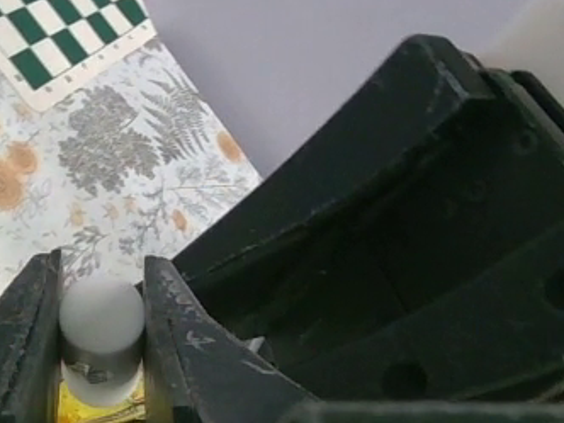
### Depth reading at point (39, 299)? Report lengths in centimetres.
10.7

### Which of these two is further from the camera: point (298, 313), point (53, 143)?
point (53, 143)

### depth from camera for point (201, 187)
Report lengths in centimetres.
77.2

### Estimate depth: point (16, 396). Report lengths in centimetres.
7.4

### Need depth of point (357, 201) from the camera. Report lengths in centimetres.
16.9

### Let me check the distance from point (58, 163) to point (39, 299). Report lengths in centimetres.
51.9

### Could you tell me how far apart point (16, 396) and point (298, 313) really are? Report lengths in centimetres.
13.2

